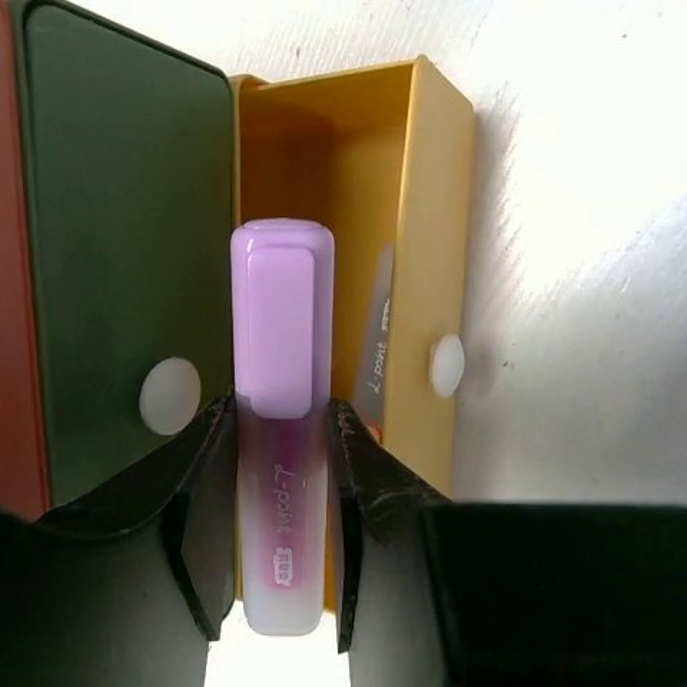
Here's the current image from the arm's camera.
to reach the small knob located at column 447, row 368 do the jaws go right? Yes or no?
Yes.
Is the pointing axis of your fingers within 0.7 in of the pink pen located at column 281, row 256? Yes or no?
No.
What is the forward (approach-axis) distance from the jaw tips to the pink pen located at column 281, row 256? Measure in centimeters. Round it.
1
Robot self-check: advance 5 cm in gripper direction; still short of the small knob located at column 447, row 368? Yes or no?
No.
